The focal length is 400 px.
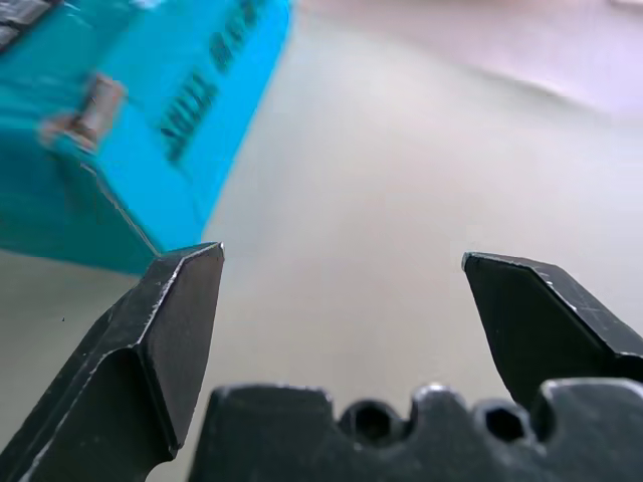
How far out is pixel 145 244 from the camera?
0.15m

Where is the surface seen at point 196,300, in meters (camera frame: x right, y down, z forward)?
(-0.024, 0.012, 0.079)

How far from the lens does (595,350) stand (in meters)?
0.06

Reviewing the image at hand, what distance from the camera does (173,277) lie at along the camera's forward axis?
0.232 feet

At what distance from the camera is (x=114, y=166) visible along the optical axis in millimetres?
125

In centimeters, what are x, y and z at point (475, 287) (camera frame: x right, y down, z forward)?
(3.9, 1.2, 9.8)

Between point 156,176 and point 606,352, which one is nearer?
point 606,352

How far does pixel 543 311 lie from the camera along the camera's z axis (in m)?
0.07

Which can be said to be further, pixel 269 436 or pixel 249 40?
pixel 249 40

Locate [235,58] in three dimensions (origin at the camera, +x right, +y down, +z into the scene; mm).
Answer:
(-42, -94, 206)

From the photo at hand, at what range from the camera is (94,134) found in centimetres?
11.8

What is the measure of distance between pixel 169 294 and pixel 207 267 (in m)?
0.02

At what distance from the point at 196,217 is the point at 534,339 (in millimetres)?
143

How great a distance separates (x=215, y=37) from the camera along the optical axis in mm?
187

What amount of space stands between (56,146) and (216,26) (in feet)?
0.36

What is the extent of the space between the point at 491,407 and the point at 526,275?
30mm

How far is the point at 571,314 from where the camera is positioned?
65mm

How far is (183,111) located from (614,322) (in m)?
0.16

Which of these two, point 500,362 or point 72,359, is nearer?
point 72,359

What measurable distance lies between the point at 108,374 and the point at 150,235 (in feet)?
0.33

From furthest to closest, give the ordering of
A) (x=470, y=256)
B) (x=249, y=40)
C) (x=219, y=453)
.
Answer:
(x=249, y=40), (x=470, y=256), (x=219, y=453)

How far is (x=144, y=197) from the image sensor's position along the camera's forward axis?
0.464 feet

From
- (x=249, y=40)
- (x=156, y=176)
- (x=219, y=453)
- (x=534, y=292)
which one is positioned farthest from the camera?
(x=249, y=40)
